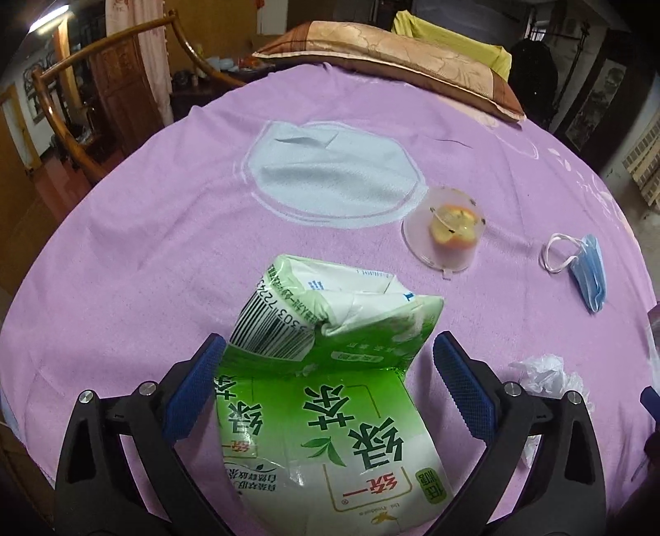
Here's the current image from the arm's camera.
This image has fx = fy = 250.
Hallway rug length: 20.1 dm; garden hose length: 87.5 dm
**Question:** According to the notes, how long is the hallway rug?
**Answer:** The hallway rug is 20.1 dm long.

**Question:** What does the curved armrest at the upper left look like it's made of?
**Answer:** Polished brown wood

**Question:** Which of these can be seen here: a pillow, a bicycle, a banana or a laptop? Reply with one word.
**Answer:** Pillow

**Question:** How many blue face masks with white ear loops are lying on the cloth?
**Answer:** There is one folded blue face mask on the cloth.

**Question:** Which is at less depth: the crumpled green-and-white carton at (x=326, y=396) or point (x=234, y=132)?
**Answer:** I'd say the crumpled green-and-white carton at (x=326, y=396).

